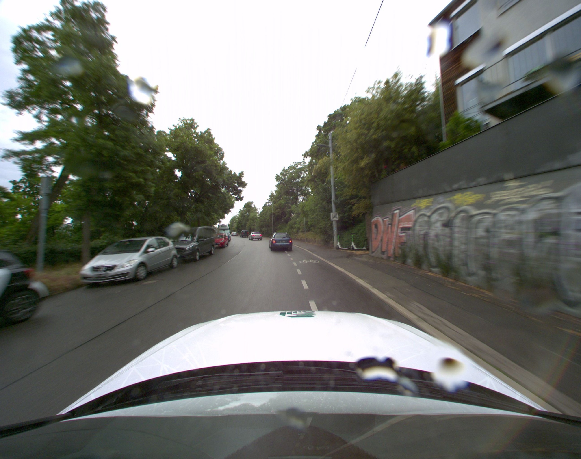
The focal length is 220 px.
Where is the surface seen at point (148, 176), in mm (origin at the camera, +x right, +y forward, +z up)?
(-6492, 9639, 2273)

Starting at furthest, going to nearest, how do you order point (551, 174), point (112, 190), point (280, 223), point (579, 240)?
point (280, 223) → point (112, 190) → point (551, 174) → point (579, 240)

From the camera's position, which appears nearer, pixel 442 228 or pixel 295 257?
pixel 442 228

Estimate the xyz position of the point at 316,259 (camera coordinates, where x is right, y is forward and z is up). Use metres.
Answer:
(1.17, 11.42, -1.64)

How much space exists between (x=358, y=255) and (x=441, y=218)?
5581 mm

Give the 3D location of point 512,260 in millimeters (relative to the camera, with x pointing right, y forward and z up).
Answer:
(4269, 4248, -630)

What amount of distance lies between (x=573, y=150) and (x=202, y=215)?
80.3 ft

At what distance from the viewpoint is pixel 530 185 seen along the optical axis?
13.2ft

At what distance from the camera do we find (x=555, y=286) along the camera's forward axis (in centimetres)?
354

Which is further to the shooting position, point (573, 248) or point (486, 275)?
point (486, 275)

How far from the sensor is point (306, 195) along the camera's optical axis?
4068cm

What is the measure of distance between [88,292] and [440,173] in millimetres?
10976

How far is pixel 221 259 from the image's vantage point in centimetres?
1280

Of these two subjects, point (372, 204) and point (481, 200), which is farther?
point (372, 204)

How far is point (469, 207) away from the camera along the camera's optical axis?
212 inches

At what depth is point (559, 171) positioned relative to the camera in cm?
360

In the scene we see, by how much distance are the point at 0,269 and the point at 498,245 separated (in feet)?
32.2

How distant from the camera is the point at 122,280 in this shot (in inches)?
291

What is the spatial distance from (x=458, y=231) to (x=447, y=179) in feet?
5.28

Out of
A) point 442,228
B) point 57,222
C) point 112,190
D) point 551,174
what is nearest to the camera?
point 551,174

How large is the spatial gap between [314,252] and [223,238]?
1247 cm

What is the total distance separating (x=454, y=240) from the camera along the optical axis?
18.7ft

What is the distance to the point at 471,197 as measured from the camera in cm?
534
